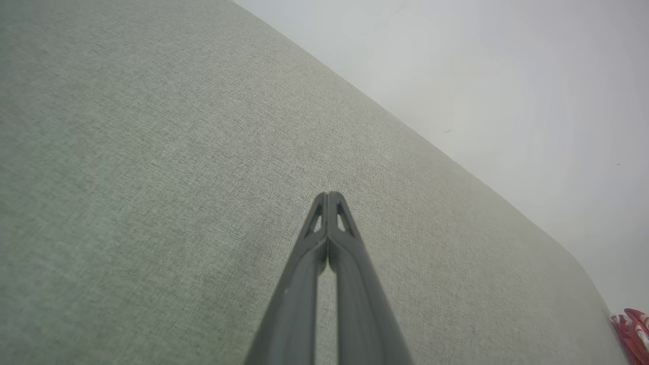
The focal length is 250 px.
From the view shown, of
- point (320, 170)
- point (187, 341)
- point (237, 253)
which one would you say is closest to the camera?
point (187, 341)

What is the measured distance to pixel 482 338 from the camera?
0.208 meters

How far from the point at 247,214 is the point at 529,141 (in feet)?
2.331

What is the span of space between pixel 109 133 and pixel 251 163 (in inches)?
3.44

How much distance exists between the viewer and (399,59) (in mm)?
542

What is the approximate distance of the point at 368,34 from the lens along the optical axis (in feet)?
1.717

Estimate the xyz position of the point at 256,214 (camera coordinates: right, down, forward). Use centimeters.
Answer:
(-4.6, 1.4, 16.4)

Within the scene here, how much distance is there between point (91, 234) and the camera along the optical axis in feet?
0.383

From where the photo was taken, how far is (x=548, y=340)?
25.5 centimetres

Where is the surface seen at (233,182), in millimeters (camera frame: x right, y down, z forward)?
(-62, -8, 168)

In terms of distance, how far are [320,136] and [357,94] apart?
0.175m

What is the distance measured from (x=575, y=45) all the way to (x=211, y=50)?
668 mm

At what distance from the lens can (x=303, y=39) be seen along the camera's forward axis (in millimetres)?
548

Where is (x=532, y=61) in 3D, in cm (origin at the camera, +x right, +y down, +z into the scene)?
(43.2, -27.6, 49.0)

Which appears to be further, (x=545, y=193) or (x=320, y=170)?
(x=545, y=193)

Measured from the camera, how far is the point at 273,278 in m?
0.149

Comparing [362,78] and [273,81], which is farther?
[362,78]

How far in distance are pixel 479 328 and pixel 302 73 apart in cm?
33.7

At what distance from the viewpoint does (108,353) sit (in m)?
0.101

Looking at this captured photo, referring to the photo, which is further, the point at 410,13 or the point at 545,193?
the point at 545,193

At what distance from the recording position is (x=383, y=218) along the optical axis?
22.3 centimetres

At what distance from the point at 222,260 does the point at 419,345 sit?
0.491 ft

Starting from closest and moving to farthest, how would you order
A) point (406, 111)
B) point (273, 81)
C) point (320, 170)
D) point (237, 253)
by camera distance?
point (237, 253) < point (320, 170) < point (273, 81) < point (406, 111)
